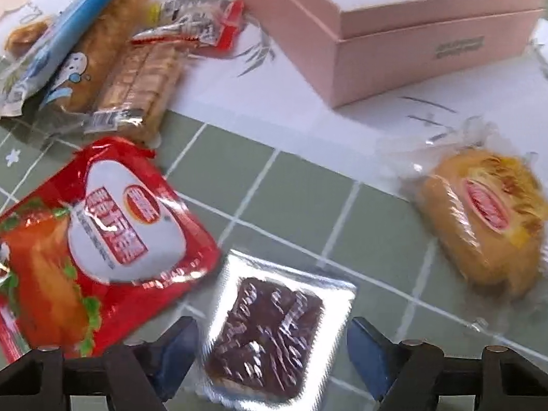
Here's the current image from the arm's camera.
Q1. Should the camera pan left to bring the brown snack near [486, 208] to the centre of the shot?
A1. no

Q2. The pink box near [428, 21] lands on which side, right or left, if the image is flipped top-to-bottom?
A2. right

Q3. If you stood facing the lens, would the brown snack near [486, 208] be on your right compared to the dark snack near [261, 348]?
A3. no

